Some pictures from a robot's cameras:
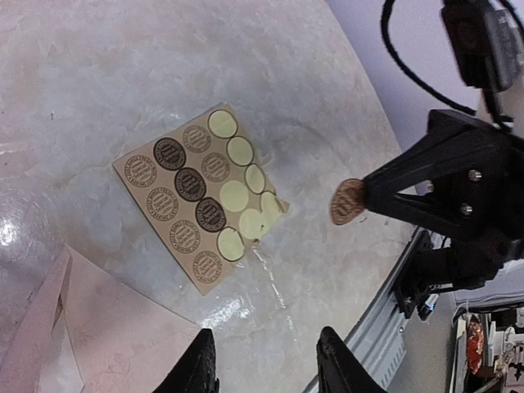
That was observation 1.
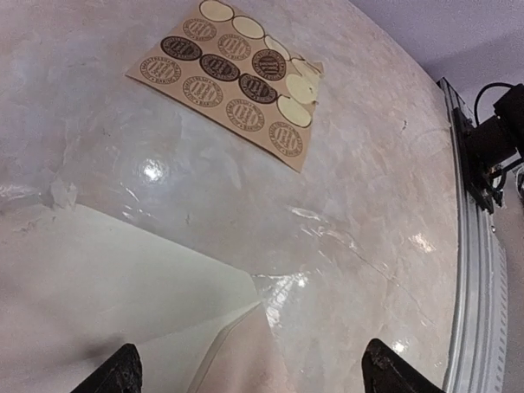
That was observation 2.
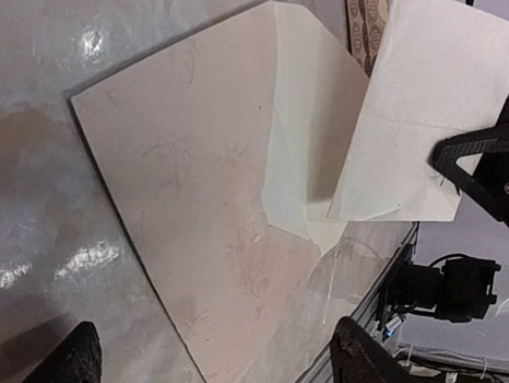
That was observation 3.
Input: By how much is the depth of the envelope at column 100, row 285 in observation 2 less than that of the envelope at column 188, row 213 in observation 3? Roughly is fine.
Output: 0.03 meters
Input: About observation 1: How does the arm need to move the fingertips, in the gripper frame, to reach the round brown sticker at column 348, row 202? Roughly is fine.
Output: right 0.04 meters, up 0.02 meters and forward 0.06 meters
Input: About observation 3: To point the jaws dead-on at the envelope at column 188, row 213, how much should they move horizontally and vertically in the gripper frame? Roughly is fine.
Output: left 0.01 meters and up 0.01 meters
